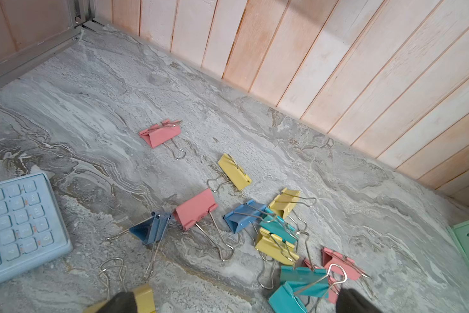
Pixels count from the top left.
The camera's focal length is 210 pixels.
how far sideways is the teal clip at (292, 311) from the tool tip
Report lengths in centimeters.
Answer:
5.7 to the right
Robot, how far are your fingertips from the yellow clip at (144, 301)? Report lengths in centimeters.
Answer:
12.1
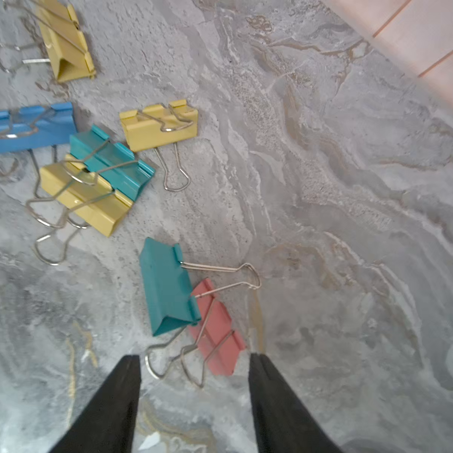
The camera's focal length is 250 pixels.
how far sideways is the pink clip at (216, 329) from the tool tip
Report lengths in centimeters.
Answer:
1.2 to the right
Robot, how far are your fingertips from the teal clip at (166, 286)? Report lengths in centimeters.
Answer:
5.4
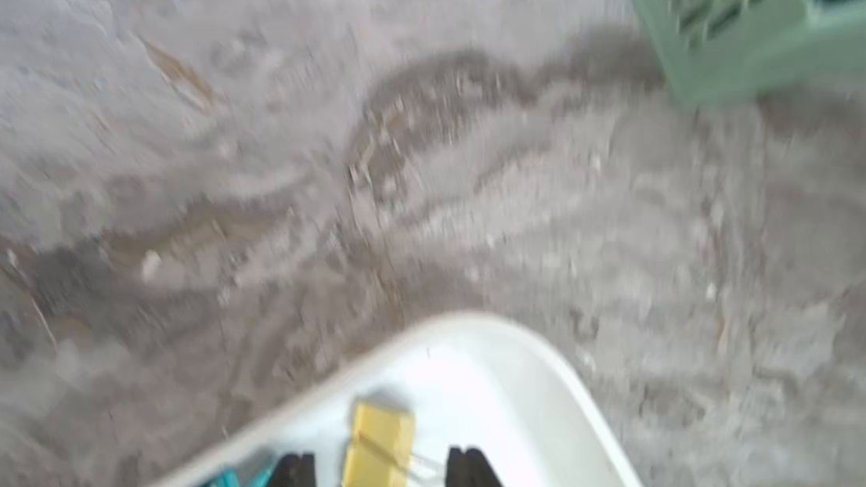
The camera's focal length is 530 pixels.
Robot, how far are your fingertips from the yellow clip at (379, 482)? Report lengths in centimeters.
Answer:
14.8
